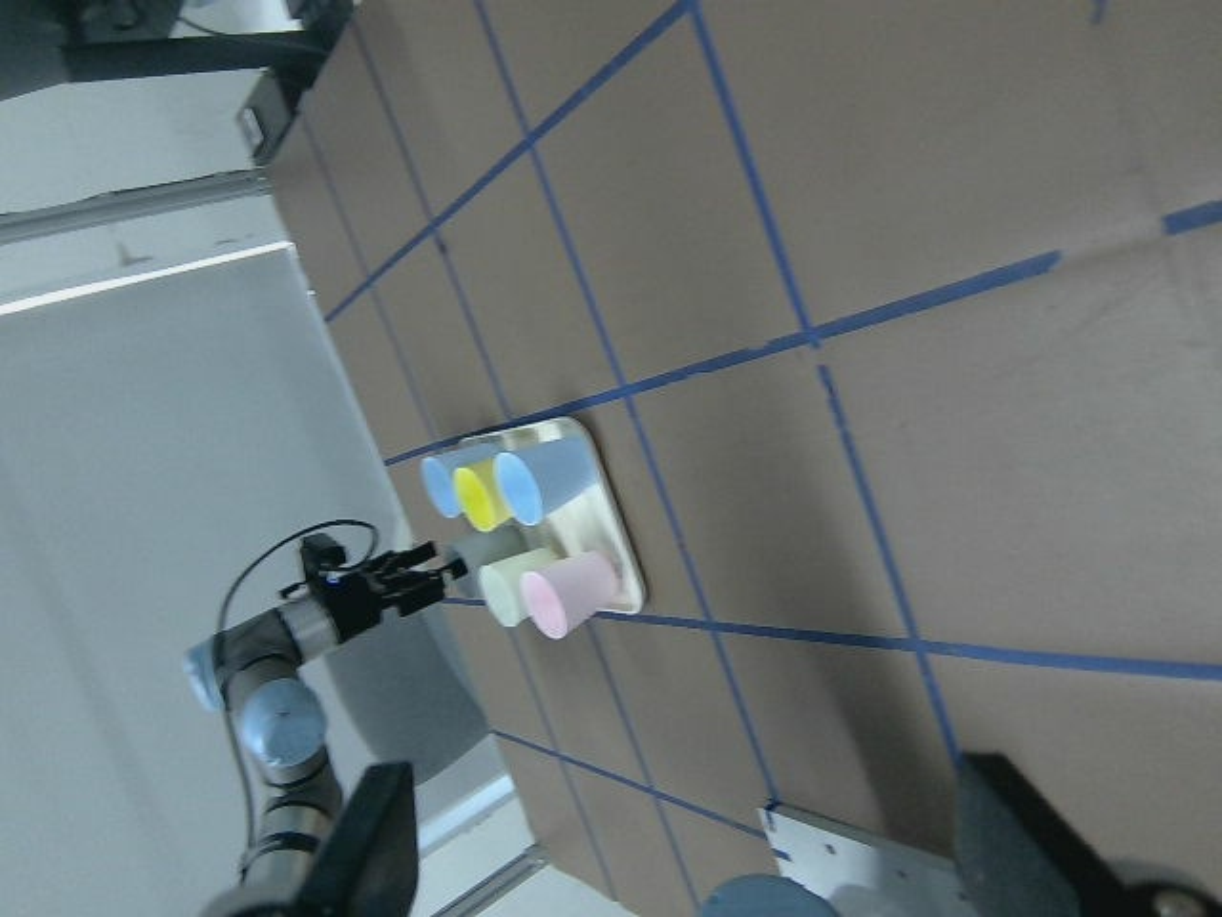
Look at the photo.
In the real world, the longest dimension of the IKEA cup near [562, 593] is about 10.2 centimeters.
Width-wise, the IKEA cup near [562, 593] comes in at 6.8 centimeters.
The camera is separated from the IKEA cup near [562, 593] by 91.1 centimeters.
